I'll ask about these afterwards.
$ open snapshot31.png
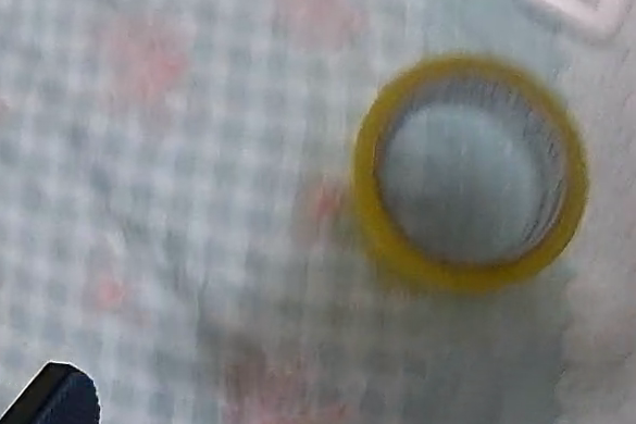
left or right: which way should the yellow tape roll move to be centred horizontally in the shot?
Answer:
left
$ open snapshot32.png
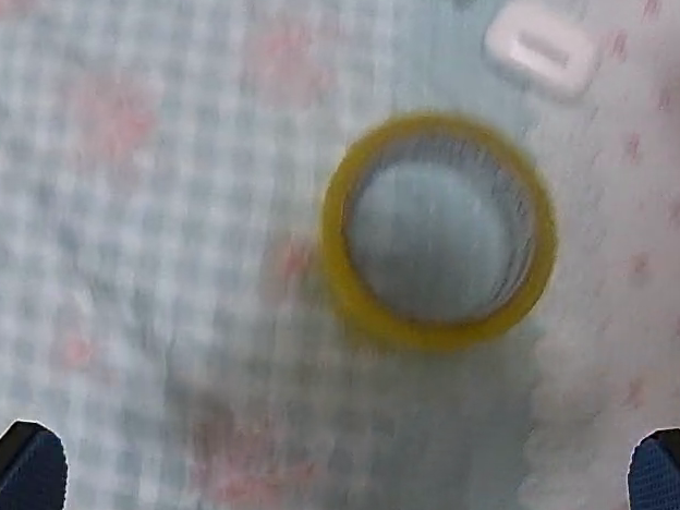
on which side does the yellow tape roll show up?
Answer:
right
